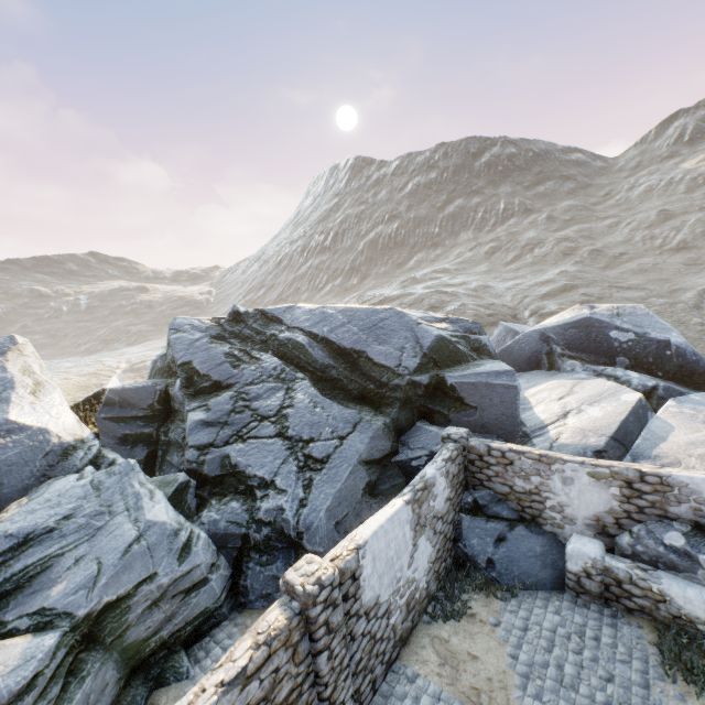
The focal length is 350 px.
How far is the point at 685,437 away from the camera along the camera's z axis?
32.3ft

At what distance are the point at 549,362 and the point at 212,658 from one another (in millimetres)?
16300

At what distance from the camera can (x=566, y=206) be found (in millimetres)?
65000

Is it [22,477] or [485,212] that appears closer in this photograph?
[22,477]

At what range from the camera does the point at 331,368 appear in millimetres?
13406

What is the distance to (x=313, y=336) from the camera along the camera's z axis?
14.3 m

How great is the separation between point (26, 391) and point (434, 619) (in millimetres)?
13981

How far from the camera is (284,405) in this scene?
11547 mm

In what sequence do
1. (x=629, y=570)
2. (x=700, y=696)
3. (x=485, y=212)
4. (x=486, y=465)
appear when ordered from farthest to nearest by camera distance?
(x=485, y=212)
(x=486, y=465)
(x=629, y=570)
(x=700, y=696)

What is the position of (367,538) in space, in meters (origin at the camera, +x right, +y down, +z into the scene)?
(0.27, 3.40, 6.46)

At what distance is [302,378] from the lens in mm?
12578

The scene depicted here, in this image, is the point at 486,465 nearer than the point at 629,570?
No

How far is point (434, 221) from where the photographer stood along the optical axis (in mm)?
77375

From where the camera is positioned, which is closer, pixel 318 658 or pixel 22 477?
pixel 318 658

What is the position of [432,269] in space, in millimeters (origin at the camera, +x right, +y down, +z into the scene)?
(13806, -14377, 60938)

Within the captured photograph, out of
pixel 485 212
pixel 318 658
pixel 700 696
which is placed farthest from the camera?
pixel 485 212

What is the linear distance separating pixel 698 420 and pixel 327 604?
39.3 feet

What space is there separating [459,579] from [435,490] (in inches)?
97.6

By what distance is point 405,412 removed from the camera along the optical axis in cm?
1214

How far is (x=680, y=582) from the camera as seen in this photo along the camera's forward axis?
719 cm

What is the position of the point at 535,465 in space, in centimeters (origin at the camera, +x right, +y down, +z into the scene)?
(465, 287, 895)

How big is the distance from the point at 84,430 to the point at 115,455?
4.52 ft

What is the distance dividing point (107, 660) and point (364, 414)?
311 inches
